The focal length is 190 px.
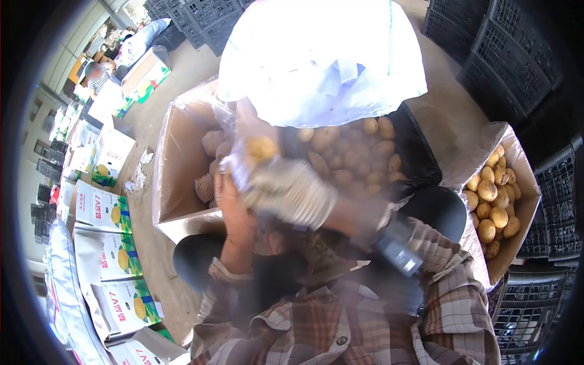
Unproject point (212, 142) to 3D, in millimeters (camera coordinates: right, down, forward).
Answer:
(-368, -210, 680)

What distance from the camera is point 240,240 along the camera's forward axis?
289 millimetres

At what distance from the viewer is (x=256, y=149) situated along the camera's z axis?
0.975 feet

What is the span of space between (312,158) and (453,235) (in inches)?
16.83

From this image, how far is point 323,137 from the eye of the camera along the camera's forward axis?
0.57 metres

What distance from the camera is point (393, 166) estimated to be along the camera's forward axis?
56.6 cm

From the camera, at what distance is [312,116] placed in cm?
48.5

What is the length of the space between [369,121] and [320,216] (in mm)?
452

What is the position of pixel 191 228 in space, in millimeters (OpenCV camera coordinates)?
(-283, 89, 414)

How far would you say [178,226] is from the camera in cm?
40.6

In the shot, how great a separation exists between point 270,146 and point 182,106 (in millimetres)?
516

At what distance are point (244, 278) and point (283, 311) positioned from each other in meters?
0.10

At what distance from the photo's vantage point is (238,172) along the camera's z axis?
0.25 metres

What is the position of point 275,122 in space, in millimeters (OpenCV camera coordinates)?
(-71, -184, 457)

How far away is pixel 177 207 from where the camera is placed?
507mm

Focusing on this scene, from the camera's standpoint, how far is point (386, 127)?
0.54m
